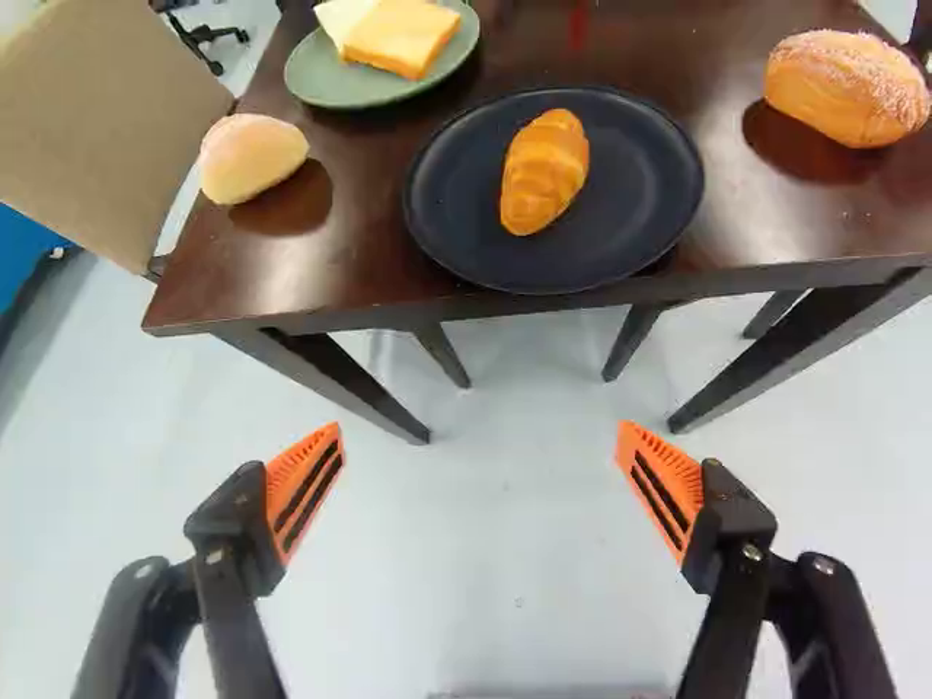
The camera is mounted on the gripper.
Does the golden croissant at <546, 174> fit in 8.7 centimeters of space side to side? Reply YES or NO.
YES

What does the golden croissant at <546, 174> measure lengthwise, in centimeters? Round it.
Probably 9 centimeters.

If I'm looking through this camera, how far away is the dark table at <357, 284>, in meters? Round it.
That's 0.28 meters.

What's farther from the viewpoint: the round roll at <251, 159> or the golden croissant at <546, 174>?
My answer is the round roll.

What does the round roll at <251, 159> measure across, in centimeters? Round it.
About 10 centimeters across.

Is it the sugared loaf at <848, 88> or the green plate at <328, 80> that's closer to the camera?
The sugared loaf is nearer.

